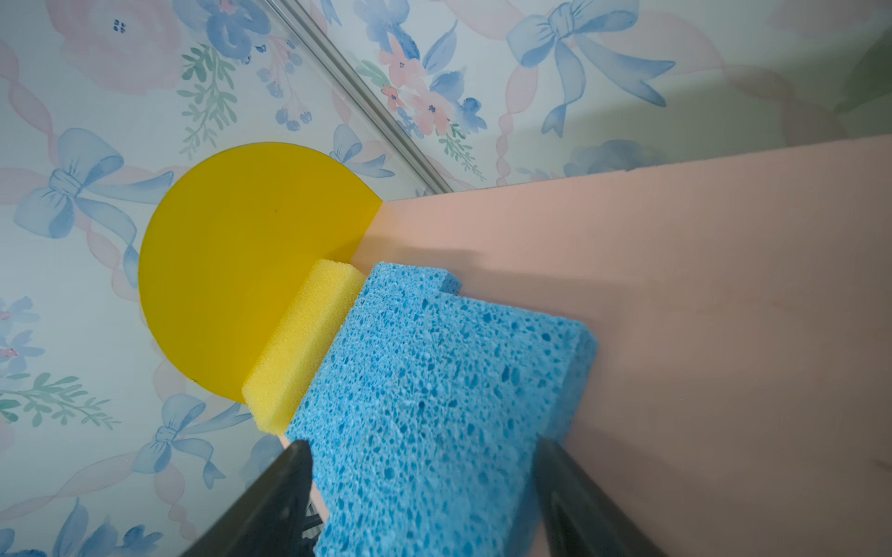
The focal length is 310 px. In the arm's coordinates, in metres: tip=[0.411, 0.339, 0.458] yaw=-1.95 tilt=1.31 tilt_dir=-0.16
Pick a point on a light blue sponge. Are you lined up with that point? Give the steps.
Light blue sponge: pixel (450, 378)
Where the gripper would land, going straight down: (460, 473)
Gap right in the picture ≈ -0.001 m
Gap up in the picture ≈ 0.033 m
Picture right, in the arm's axes = (cos(yaw), sin(yaw)) = (cos(-1.95), sin(-1.95)) = (-0.370, -0.929)
Picture up, in the arm's axes = (-sin(yaw), cos(yaw)) = (0.929, -0.370)
Move = gap right * picture right + gap up * picture up = -0.001 * (-0.370, -0.929) + 0.033 * (0.929, -0.370) = (0.031, -0.011) m
Goal = tip + move = (0.411, 0.339) + (0.031, -0.011) = (0.442, 0.328) m
Distance to move = sqrt(0.031^2 + (-0.011)^2) = 0.033 m
Lined up (within 0.02 m)? 0.033 >= 0.02, so no
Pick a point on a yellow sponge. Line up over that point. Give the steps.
Yellow sponge: pixel (280, 378)
Where the gripper would land, going straight down: (460, 473)
Gap right in the picture ≈ -0.129 m
Gap up in the picture ≈ 0.071 m
Picture right, in the arm's axes = (cos(yaw), sin(yaw)) = (cos(-1.95), sin(-1.95)) = (-0.370, -0.929)
Picture up, in the arm's axes = (-sin(yaw), cos(yaw)) = (0.929, -0.370)
Move = gap right * picture right + gap up * picture up = -0.129 * (-0.370, -0.929) + 0.071 * (0.929, -0.370) = (0.114, 0.094) m
Goal = tip + move = (0.411, 0.339) + (0.114, 0.094) = (0.525, 0.433) m
Distance to move = sqrt(0.114^2 + 0.094^2) = 0.148 m
Lined up before the move (within 0.02 m)? 0.148 >= 0.02, so no
